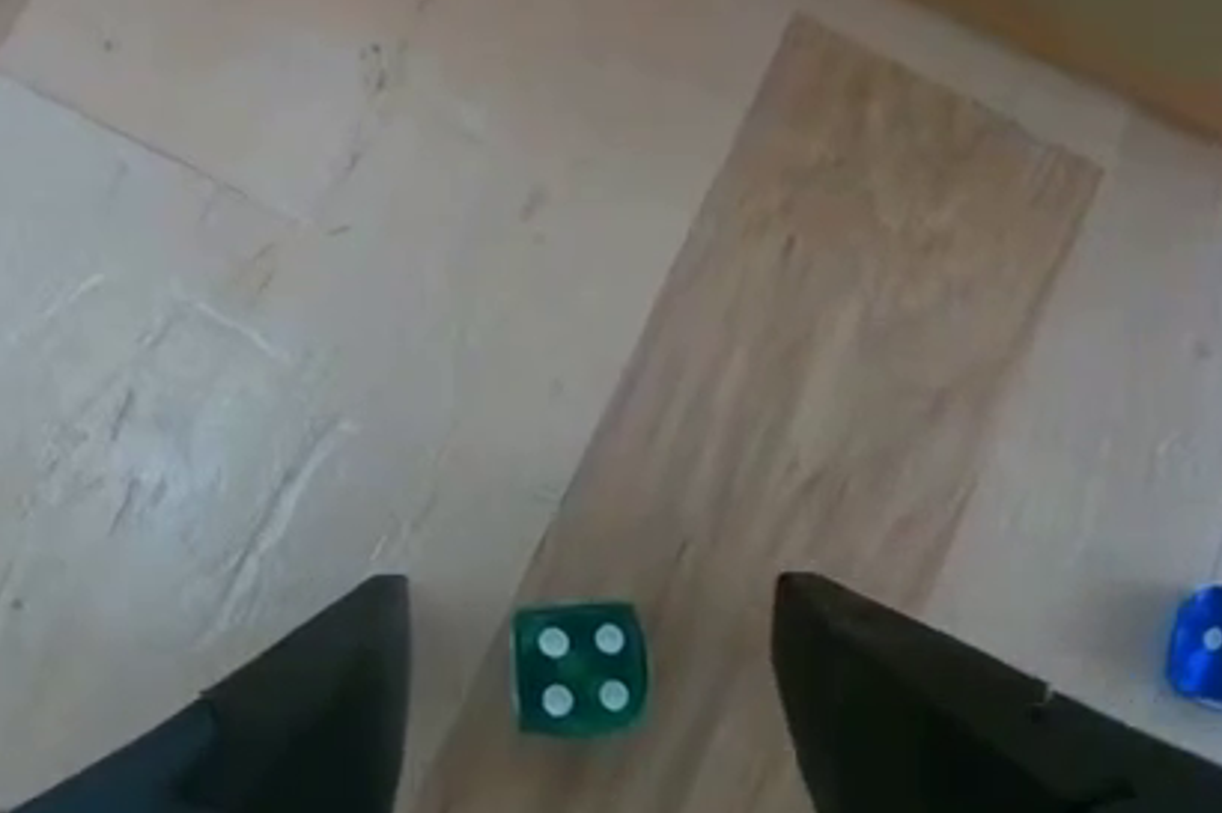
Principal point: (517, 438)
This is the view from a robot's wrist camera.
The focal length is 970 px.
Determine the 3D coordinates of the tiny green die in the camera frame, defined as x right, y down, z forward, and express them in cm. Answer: 0.7, 2.4, 10.1
